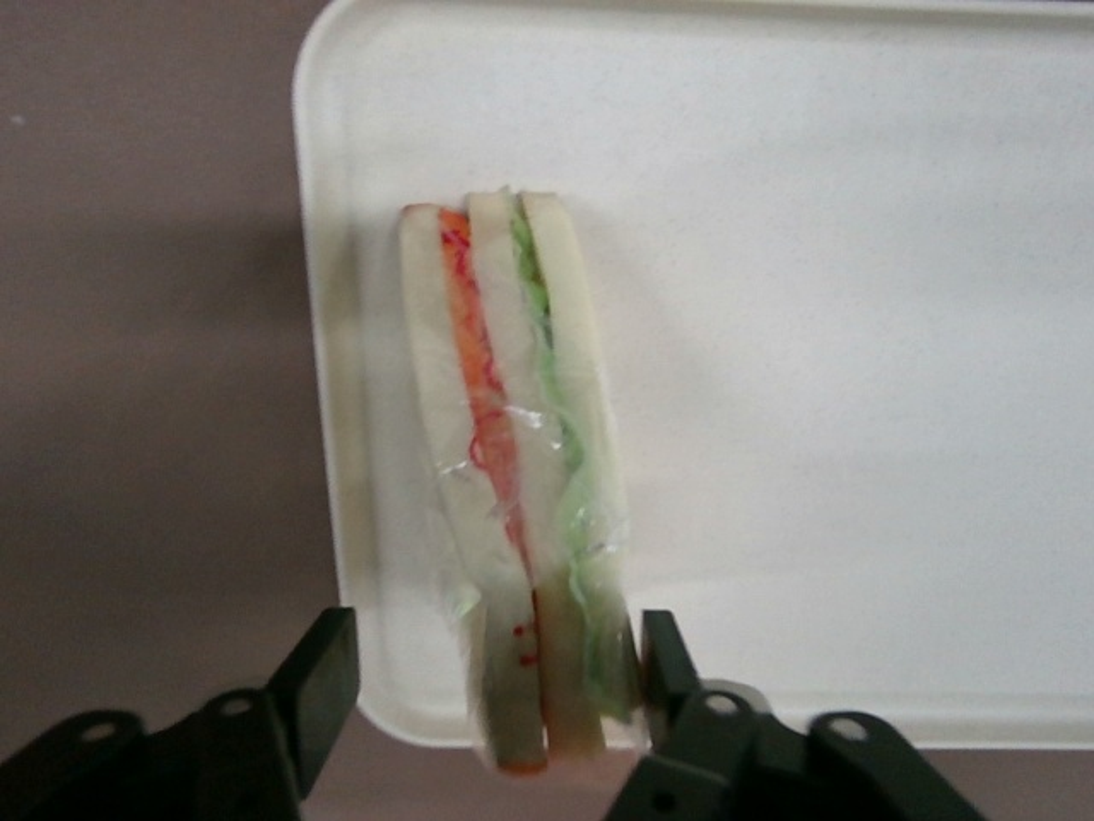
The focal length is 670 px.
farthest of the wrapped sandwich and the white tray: the white tray
